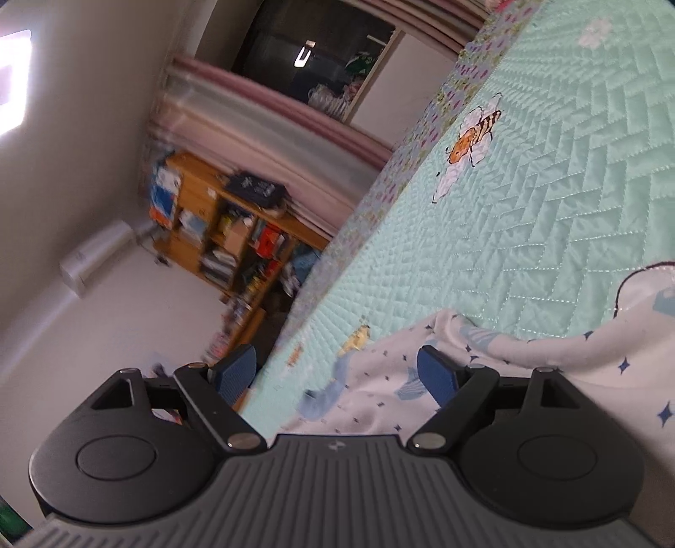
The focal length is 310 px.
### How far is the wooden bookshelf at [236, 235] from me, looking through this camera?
approximately 237.9 centimetres

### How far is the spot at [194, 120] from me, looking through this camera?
approximately 217.2 centimetres

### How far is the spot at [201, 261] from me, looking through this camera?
approximately 259.4 centimetres

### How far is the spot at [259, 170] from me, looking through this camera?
approximately 229.9 centimetres

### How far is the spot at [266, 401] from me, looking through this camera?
approximately 70.1 centimetres

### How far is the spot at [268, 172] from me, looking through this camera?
approximately 229.2 centimetres

